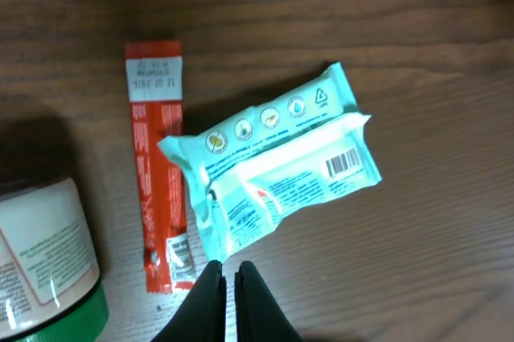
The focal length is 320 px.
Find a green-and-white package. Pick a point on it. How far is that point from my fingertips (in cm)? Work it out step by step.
Where the fingertips would meet: pixel (223, 278), depth ≈ 9.5 cm
Green-and-white package: pixel (279, 160), depth ≈ 19.1 cm
Forward = object depth - fingertip depth = 19.1 - 9.5 = 9.6 cm
Right of the fingertips ≈ 3.3 cm
Down from the fingertips ≈ -3.7 cm
Total distance = √(forward² + right² + down²) = √(9.6² + 3.3² + (-3.7)²) = 10.8 cm
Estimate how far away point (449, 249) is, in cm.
25.0
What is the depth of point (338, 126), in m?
0.20
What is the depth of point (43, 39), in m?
0.18
